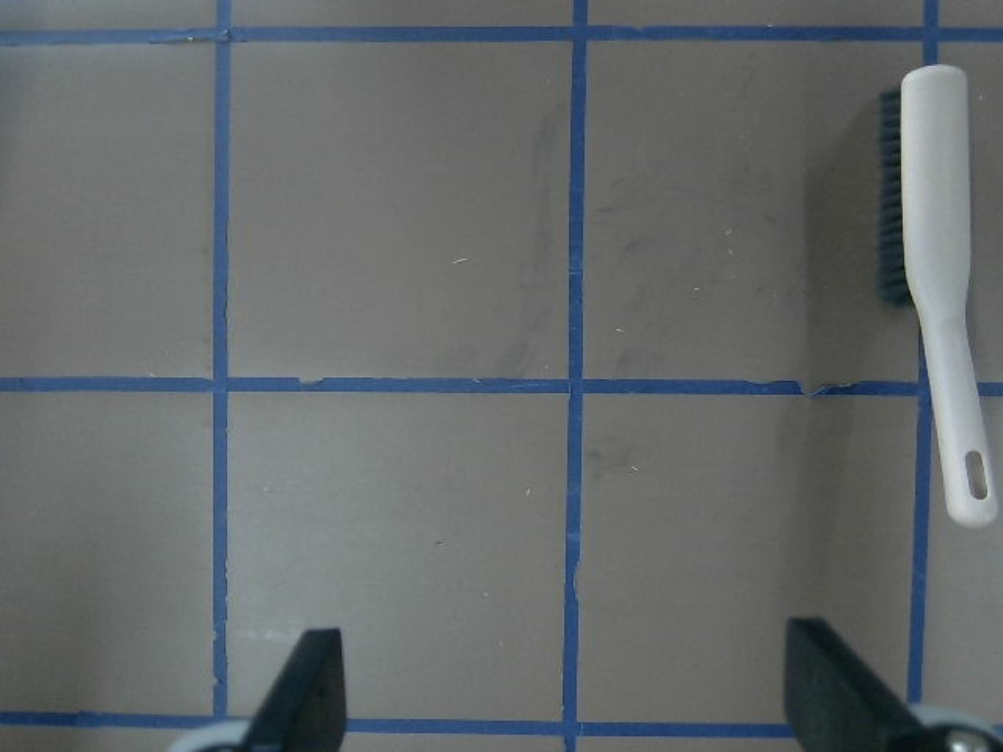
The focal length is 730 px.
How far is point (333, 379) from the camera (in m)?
0.501
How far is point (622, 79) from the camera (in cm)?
49.0
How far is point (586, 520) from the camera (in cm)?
50.2
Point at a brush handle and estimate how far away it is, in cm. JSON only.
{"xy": [934, 90], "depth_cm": 43.5}
